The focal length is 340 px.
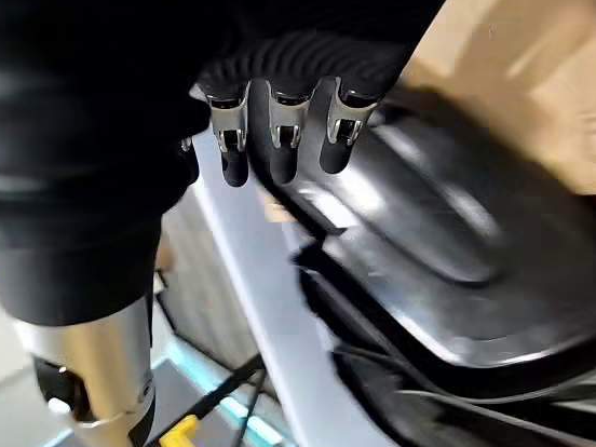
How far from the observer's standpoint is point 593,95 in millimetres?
184

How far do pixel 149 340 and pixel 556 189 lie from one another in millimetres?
233

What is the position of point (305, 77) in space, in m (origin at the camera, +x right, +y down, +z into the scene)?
(0.001, -0.034, 0.082)

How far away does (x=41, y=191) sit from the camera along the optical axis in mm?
49

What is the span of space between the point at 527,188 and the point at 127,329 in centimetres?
23.7

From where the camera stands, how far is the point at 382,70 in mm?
90

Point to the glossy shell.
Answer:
(456, 247)

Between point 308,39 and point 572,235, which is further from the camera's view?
point 572,235

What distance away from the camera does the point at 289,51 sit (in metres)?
0.071

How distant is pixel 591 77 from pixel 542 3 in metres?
0.043

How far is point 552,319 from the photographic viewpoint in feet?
0.782

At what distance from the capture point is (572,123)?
0.642ft

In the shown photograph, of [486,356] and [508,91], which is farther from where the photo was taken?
[486,356]

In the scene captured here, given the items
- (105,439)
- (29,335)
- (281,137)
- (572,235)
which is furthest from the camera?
(572,235)

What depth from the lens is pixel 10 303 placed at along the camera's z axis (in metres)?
0.061

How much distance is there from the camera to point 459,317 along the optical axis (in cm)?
28.5

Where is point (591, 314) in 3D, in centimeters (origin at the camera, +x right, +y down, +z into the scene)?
(17.6, 5.5, 22.2)

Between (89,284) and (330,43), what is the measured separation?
0.069 meters
